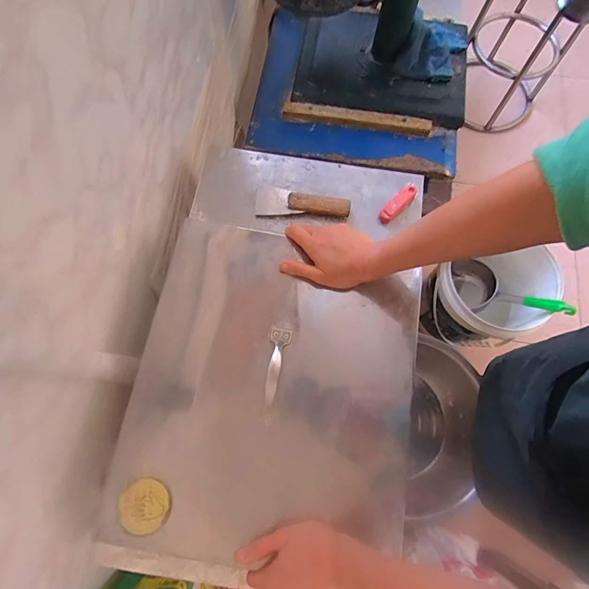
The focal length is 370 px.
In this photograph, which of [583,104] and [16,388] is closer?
[16,388]

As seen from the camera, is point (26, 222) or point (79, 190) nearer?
point (26, 222)

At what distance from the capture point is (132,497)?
402 mm

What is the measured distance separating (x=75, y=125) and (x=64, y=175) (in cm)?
4.8

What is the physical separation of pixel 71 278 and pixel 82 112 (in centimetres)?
15.9

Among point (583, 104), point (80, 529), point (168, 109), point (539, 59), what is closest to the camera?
point (80, 529)

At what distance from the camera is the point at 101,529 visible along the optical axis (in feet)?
1.27

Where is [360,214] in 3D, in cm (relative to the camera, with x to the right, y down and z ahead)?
(10.0, -12.3, 56.6)

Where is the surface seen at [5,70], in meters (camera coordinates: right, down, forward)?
(-0.206, -0.160, 0.265)

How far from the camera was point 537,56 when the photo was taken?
1338mm

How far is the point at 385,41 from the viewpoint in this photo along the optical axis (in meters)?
0.85

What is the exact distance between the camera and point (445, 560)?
819 millimetres

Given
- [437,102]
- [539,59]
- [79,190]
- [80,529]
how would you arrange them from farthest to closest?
[539,59], [437,102], [80,529], [79,190]

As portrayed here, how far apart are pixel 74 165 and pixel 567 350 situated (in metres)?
0.64

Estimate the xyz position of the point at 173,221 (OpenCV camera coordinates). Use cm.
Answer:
(-19.6, -11.9, 60.1)

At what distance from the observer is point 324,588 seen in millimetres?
356

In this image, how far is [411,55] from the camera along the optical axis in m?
0.84

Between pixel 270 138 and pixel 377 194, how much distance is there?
1.276 ft

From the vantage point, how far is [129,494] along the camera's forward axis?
0.40 meters

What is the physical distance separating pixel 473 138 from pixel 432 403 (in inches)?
43.65

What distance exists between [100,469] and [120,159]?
1.261ft

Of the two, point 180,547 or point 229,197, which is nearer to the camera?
point 180,547

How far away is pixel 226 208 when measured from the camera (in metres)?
0.56
